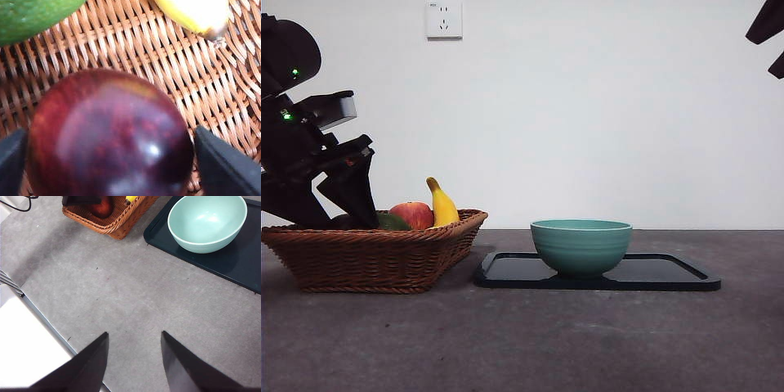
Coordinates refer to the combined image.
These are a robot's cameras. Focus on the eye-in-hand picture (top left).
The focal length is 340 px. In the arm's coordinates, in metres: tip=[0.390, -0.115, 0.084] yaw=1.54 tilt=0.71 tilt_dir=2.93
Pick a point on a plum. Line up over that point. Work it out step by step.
Plum: at (109, 148)
Spot straight below the gripper: (114, 137)
Gap right in the picture ~ -0.004 m
Gap up in the picture ~ -0.005 m
Picture right, in the arm's axes = (cos(yaw), sin(yaw)) = (cos(1.54), sin(1.54)) = (0.031, 1.000)
Picture up, in the arm's axes = (-sin(yaw), cos(yaw)) = (-1.000, 0.031)
Move = gap right * picture right + gap up * picture up = -0.004 * (0.031, 1.000) + (-0.005) * (-1.000, 0.031) = (0.005, -0.004) m
Goal = tip + move = (0.390, -0.115) + (0.005, -0.004) = (0.395, -0.119) m
Distance to move = sqrt(0.005**2 + (-0.004)**2) = 0.006 m
Lined up before moving (within 0.02 m)? 0.006 < 0.02, so yes
